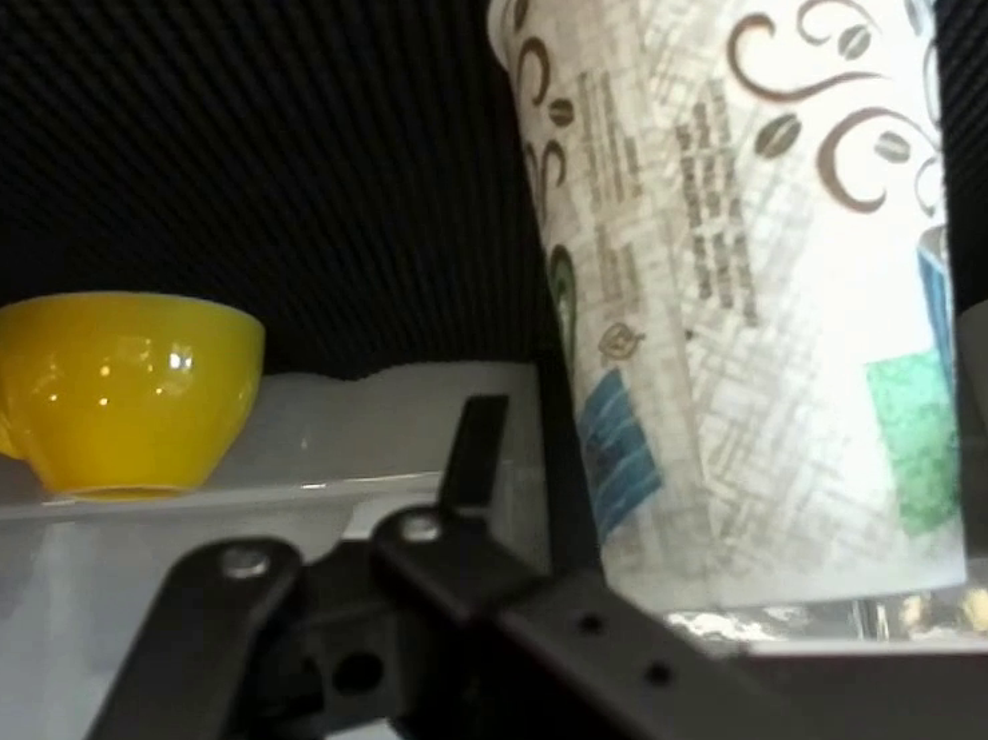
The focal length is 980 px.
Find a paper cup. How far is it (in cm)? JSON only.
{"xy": [748, 245], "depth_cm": 13.8}
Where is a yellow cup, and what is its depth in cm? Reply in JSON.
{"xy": [126, 386], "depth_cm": 32.6}
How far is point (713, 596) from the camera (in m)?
0.135
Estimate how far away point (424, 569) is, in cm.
10.6
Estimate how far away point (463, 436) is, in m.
0.137
